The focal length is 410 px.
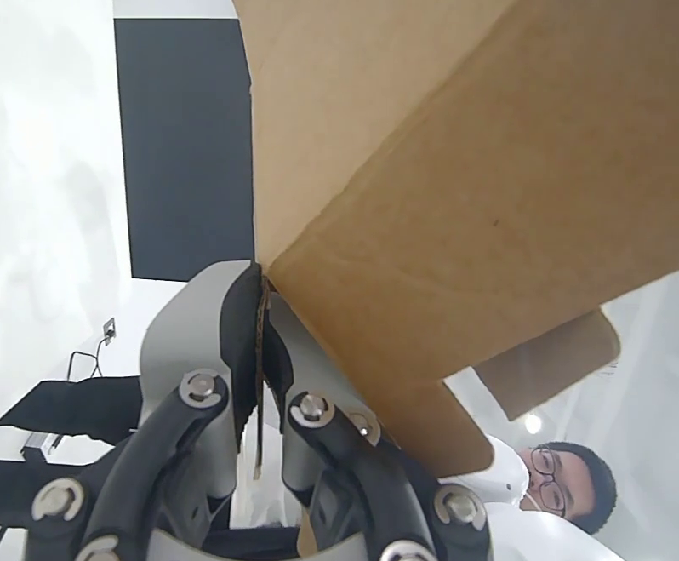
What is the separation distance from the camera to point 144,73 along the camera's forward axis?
1033 millimetres

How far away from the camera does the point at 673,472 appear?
4074mm

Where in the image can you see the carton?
[493,145]

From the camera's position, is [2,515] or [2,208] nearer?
[2,208]

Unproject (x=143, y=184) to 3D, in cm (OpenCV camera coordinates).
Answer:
(-56.8, -28.6, 111.9)

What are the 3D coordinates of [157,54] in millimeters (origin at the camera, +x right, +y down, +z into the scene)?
(-476, -606, 1026)

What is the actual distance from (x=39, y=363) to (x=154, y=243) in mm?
837

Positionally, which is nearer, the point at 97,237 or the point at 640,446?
the point at 97,237

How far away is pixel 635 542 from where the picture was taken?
4.08m

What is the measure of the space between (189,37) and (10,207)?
88.9 cm

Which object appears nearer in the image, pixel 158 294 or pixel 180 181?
pixel 180 181

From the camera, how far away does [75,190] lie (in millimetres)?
465

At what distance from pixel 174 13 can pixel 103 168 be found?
2.85 m

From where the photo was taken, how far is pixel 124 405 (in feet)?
3.06

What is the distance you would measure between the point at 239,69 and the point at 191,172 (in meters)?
0.30

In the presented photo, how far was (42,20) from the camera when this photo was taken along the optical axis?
1.245 ft

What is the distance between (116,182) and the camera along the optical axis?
58.4 cm

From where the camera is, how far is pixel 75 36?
0.45 m
